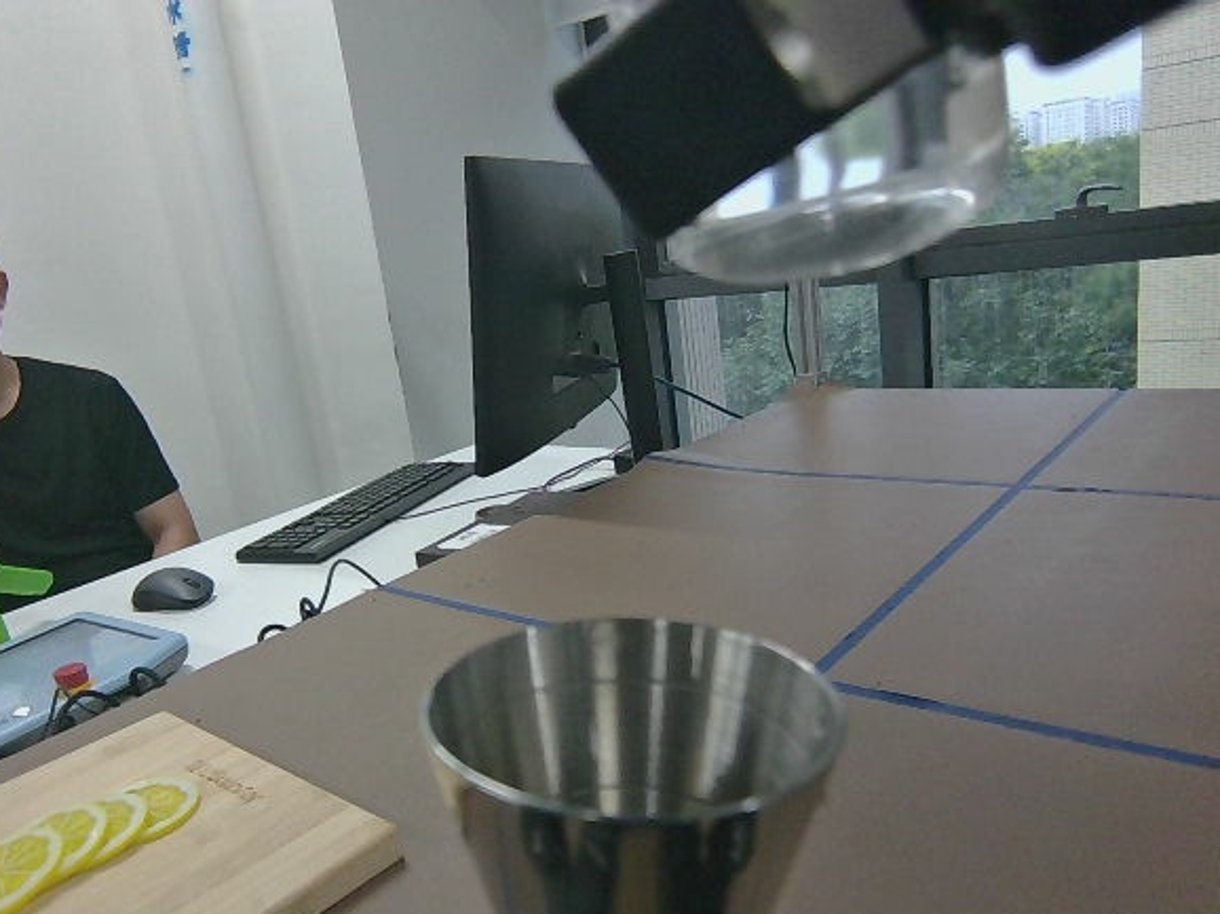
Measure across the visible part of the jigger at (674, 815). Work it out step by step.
Actual size ≈ 6.1 cm
Edges: (459, 815), (809, 815)
Size in the image = 809 − 459 = 350 px
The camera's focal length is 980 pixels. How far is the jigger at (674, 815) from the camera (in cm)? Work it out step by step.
Depth = focal length × actual size / size in the image = 980 × 6.1 / 350 = 17.1 cm
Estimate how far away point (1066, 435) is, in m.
0.991
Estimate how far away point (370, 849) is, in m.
0.450
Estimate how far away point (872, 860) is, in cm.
41.5
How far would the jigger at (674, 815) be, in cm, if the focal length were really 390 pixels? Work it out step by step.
Depth = focal length × actual size / size in the image = 390 × 6.1 / 350 = 6.8 cm
